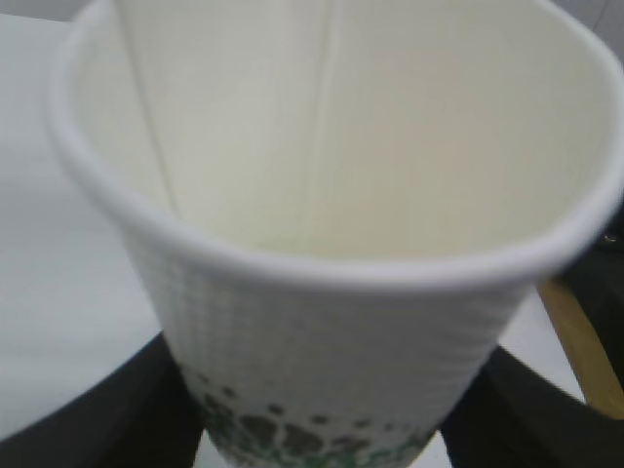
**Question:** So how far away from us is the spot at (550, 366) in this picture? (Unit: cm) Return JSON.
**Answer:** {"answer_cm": 25.1}

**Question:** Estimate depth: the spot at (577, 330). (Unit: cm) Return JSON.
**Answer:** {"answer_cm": 25.7}

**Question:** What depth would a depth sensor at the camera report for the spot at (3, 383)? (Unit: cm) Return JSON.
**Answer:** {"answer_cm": 20.7}

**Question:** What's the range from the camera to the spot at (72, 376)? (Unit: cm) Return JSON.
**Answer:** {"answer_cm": 21.3}

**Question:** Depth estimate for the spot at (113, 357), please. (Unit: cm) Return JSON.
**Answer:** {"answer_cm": 22.3}

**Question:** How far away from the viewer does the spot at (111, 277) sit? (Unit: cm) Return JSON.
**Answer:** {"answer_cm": 25.8}

